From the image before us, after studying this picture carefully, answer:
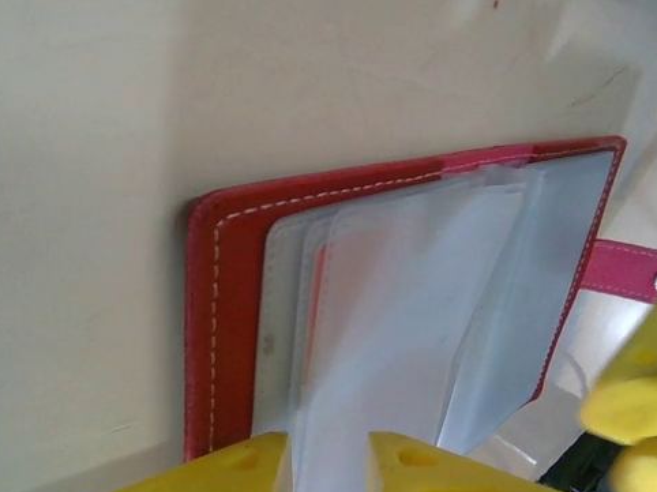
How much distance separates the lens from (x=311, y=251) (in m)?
0.092

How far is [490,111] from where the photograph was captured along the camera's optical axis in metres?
0.122

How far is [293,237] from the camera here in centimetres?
8.7

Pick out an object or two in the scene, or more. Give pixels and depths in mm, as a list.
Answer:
- card holder (224, 315): 82 mm

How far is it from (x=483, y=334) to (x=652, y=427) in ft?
0.161

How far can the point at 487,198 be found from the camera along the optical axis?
0.130 metres

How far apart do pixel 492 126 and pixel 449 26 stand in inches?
1.25

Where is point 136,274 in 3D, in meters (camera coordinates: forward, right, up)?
(0.073, -0.026, -0.004)

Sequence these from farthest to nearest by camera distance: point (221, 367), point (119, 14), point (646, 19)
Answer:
point (646, 19) → point (221, 367) → point (119, 14)

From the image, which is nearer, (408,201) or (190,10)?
(190,10)

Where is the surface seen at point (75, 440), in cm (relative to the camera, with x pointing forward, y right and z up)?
(7.6, -3.6, -2.8)

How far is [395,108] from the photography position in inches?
3.88

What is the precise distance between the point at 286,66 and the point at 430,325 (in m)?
0.077

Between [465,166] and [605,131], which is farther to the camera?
[605,131]

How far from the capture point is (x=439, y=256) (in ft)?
0.407

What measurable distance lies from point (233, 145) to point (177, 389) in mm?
40

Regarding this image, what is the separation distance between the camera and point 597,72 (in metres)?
0.157

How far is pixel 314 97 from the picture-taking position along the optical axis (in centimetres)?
8.4
